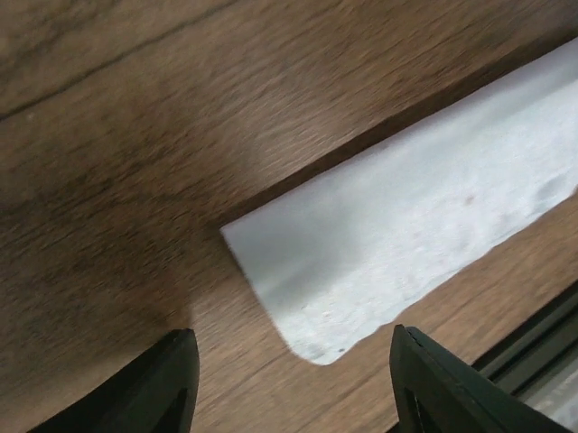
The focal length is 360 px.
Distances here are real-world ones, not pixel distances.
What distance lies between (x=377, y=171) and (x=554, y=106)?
0.07 meters

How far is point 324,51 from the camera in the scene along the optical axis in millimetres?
88

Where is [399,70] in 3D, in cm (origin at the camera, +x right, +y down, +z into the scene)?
(3.0, -4.1, 9.8)

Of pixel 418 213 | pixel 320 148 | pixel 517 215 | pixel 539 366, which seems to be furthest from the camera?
pixel 539 366

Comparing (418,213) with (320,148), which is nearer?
(320,148)

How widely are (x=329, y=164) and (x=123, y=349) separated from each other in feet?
0.25

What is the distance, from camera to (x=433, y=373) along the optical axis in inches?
2.66

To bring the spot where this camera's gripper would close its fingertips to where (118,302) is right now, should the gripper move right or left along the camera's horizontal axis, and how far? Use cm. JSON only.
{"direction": "left", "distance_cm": 4.6}

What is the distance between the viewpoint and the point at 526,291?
166mm

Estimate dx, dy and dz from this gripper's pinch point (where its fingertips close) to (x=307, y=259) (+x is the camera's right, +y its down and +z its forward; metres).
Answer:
(0.004, -0.023, 0.013)

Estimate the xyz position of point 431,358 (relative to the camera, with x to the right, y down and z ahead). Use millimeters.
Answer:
(28, 28, 72)

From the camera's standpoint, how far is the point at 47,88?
0.07 meters

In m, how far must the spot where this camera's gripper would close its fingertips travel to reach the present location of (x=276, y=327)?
0.02

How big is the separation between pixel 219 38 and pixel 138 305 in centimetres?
6.9

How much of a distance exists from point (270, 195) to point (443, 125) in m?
0.06

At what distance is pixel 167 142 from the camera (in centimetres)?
8.2

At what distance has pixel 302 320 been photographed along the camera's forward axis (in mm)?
115

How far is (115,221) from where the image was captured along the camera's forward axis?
0.08 m

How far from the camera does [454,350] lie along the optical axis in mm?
160

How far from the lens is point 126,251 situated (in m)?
0.09

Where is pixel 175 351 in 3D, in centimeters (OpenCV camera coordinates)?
(-2.6, 2.9, 7.9)

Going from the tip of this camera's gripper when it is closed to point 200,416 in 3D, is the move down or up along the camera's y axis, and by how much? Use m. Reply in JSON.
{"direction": "down", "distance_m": 0.030}

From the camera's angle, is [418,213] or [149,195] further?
[418,213]

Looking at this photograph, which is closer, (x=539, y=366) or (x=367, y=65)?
(x=367, y=65)

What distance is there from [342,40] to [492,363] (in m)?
0.17

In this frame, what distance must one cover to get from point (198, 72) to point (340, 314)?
8.6 centimetres

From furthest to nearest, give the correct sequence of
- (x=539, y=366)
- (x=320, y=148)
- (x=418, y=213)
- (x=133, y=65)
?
(x=539, y=366) > (x=418, y=213) > (x=320, y=148) > (x=133, y=65)
